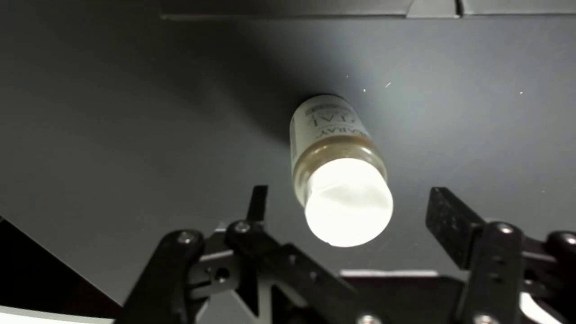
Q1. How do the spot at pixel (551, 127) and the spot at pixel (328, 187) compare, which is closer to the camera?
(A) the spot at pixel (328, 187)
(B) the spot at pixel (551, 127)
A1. A

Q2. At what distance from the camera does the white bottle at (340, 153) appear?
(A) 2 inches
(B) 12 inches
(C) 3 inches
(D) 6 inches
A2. D

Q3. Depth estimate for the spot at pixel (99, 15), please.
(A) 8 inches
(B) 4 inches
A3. A

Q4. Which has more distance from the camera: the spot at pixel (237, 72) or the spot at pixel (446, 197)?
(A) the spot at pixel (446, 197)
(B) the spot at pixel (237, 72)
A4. B

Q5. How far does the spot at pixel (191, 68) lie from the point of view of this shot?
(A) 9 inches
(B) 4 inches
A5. A

